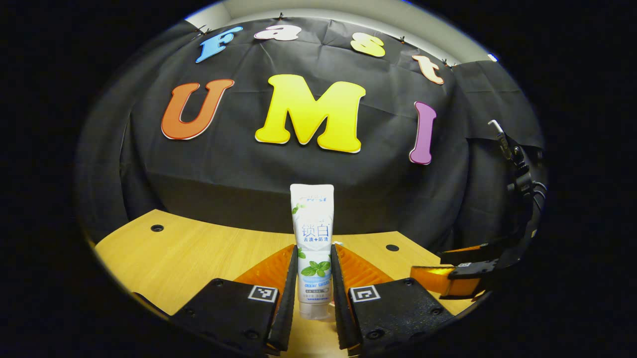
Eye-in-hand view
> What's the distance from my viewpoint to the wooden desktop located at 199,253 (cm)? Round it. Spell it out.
Twenty-eight centimetres.
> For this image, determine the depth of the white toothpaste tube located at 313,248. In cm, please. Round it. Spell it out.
Thirteen centimetres.
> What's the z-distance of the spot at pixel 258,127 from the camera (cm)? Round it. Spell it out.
Forty-three centimetres.
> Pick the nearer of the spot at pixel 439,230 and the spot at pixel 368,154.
The spot at pixel 368,154.
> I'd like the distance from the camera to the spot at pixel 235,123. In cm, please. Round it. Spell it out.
Forty-one centimetres.
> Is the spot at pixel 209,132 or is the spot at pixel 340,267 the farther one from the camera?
The spot at pixel 209,132.
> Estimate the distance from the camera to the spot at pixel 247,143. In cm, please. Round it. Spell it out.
Forty-three centimetres.
